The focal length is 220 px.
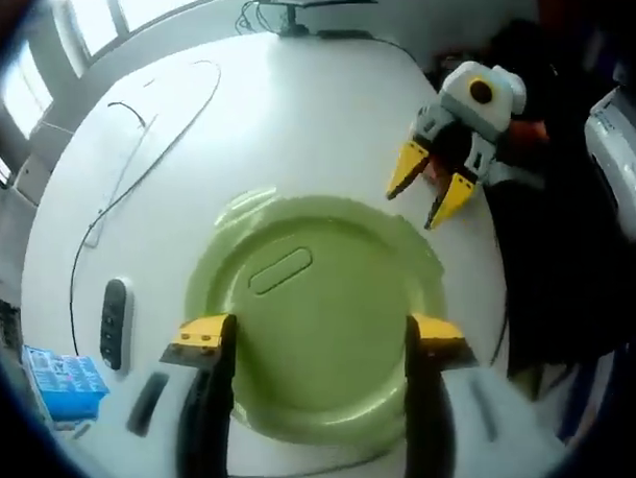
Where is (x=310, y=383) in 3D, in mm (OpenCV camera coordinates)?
(-5, 86, 111)

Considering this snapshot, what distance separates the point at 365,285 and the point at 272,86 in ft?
1.239

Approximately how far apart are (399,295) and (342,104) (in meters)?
0.301

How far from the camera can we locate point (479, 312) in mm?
187

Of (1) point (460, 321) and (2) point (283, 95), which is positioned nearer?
(1) point (460, 321)

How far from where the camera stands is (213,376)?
0.064 metres

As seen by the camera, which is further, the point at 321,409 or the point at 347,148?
the point at 347,148

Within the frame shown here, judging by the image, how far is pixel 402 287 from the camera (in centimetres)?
12.6

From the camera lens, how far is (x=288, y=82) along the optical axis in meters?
0.327

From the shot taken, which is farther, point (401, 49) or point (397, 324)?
point (401, 49)

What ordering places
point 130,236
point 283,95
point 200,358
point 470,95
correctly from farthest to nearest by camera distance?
point 283,95, point 130,236, point 470,95, point 200,358

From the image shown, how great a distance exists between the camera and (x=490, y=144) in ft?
0.521

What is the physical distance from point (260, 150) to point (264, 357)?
240mm

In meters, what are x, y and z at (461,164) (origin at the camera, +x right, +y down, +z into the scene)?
(0.133, -0.067, 0.165)

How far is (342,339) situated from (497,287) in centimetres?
21.8

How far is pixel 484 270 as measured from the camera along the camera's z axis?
0.205 meters

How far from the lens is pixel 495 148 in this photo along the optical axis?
159mm

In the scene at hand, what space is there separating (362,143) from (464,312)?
24.1cm

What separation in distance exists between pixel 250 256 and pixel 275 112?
26.4 cm

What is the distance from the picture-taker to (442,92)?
0.514 ft

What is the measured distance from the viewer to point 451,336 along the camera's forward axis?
0.083 meters

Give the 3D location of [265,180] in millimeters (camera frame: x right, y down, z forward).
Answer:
(-61, -68, 245)

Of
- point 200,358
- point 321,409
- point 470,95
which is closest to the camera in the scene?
point 200,358
